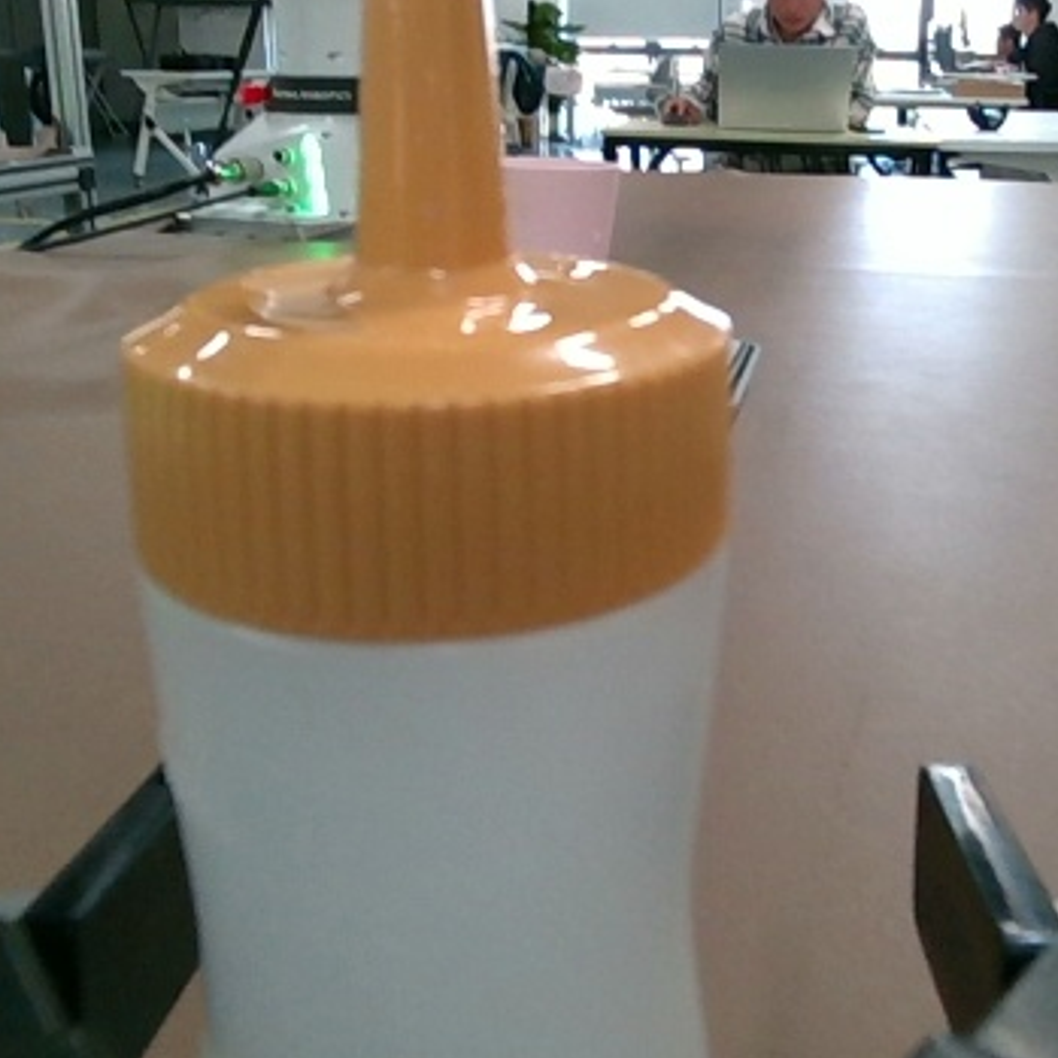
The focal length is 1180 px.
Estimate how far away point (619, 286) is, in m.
0.115
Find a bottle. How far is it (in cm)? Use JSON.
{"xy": [431, 680], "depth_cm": 9.9}
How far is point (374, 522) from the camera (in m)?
0.096
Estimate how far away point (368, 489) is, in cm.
9.5
